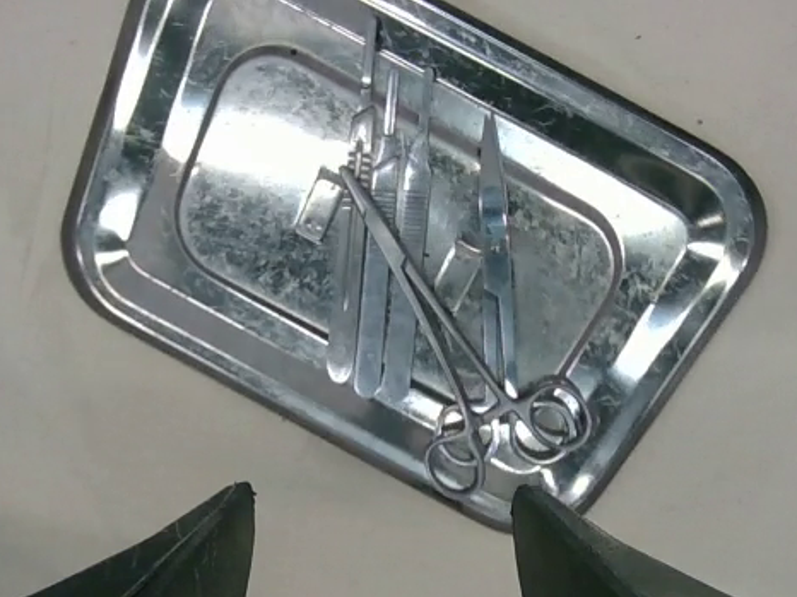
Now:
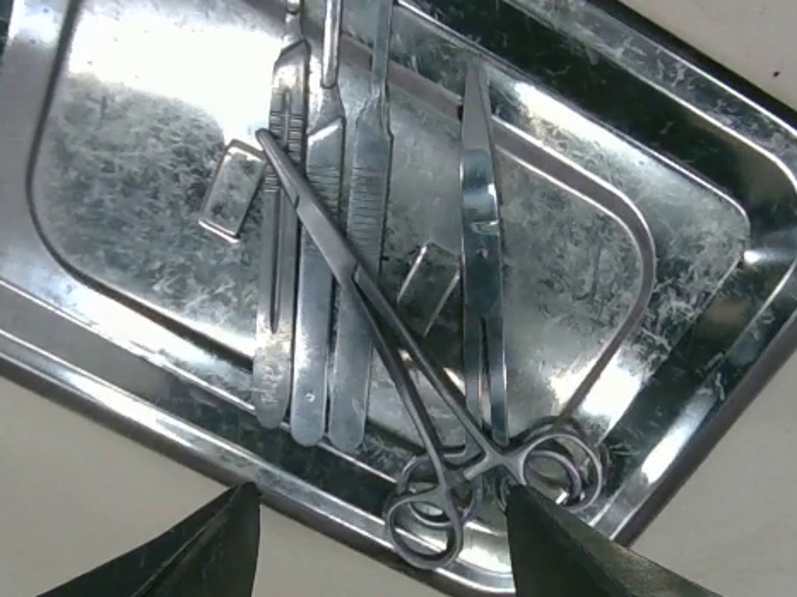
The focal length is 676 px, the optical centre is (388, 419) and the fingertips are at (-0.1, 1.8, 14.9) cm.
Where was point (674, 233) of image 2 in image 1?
[636, 235]
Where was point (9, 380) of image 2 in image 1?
[148, 344]
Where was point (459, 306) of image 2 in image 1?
[479, 289]
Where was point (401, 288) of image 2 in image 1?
[437, 276]
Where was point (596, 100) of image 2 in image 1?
[574, 142]
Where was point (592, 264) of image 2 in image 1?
[576, 257]
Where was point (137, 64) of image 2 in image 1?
[259, 125]
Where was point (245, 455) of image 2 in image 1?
[320, 405]
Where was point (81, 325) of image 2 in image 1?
[203, 308]
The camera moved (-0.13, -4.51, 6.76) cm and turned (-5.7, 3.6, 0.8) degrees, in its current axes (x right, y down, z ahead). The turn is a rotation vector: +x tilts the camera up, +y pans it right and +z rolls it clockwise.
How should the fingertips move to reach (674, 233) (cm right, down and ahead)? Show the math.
Same point in image 1: (636, 235)
Lens distortion: small
Corrected for the turn = (636, 235) rotated by (5.7, -3.6, -0.8) degrees = (593, 162)
Shift in x = 593 - 674 = -81 px
Pixels from centre = 593 - 388 = 205 px
Depth = (focal length × move right - pixels from centre × move ahead) / shift = (676 × (-0.13) - 205 × 6.76) / (-81) = (-87.88 - 1385.8) / (-81) = -1473.68 / (-81) = 18.2 cm
Right of the camera = (x - centre x) × depth / focal length = (674 - 388) × 18.2 / 676 = 7.7 cm
Down from the camera = (y - centre y) × depth / focal length = (233 - 419) × 18.2 / 676 = -5.0 cm
From the fingertips = (right, down, depth) - fingertips = (7.7, -5.0, 18.2) - (-0.1, 1.8, 14.9) = (7.8, -6.8, 3.3) cm
Between the fingers? no
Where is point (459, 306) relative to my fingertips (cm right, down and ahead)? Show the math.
Same point in image 1: (479, 289)
Lens distortion: small
Corrected for the turn = (479, 289) rotated by (5.7, -3.6, -0.8) degrees = (435, 218)
Shift in y = 218 - 306 = -88 px
Pixels from centre = 218 - 419 = -201 px
Depth = (focal length × move down - pixels from centre × move ahead) / shift = (676 × (-4.51) - (-201) × 6.76) / (-88) = (-3048.76 - (-1358.76)) / (-88) = -1690 / (-88) = 19.2 cm
Right of the camera = (x - centre x) × depth / focal length = (459 - 388) × 19.2 / 676 = 2.0 cm
Down from the camera = (y - centre y) × depth / focal length = (306 - 419) × 19.2 / 676 = -3.2 cm
From the fingertips = (right, down, depth) - fingertips = (2.0, -3.2, 19.2) - (-0.1, 1.8, 14.9) = (2.1, -5.0, 4.3) cm
Between the fingers? no
